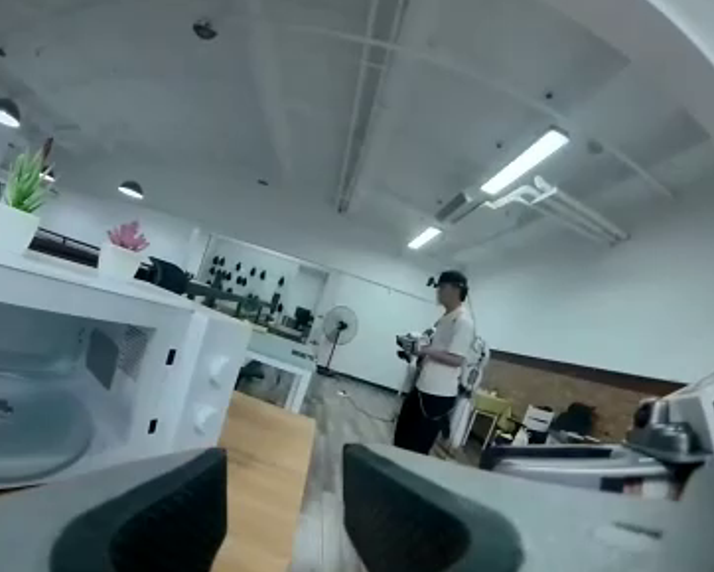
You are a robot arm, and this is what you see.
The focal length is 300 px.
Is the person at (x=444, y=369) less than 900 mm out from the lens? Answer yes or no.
No
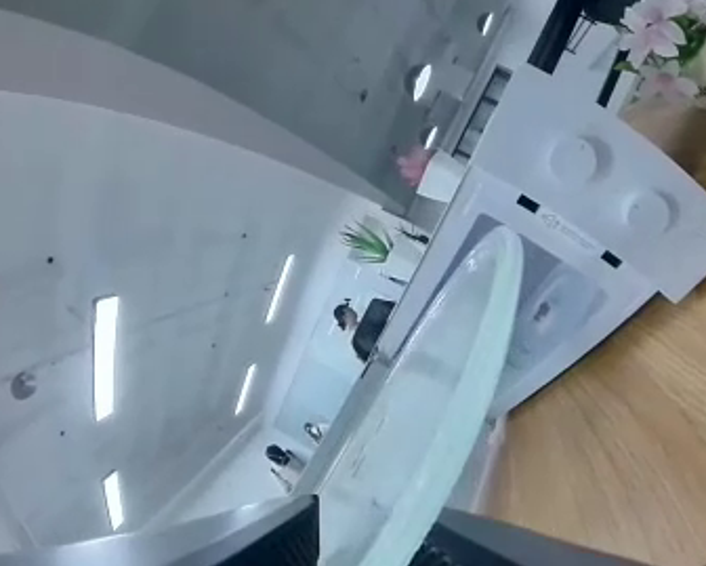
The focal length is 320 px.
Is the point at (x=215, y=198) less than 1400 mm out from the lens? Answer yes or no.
No
